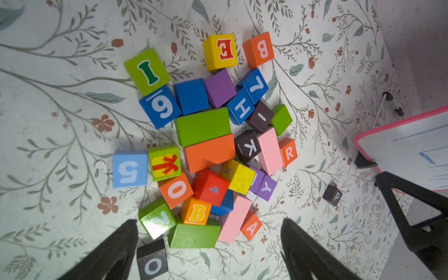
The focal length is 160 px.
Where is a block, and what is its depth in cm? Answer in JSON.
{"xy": [251, 228], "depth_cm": 22.2}
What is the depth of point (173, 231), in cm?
17.5
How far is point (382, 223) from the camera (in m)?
0.459
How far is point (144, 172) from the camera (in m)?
0.151
